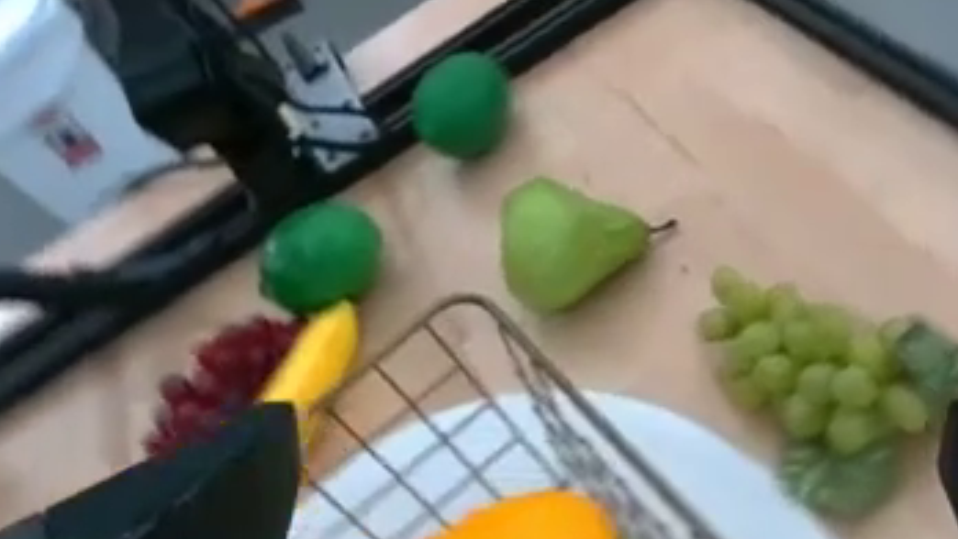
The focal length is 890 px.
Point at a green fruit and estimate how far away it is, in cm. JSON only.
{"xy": [323, 246], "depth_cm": 57.6}
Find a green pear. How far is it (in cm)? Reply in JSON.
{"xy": [573, 237], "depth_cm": 49.0}
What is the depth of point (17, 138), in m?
2.168
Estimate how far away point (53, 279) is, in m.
0.651
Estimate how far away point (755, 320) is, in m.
0.431
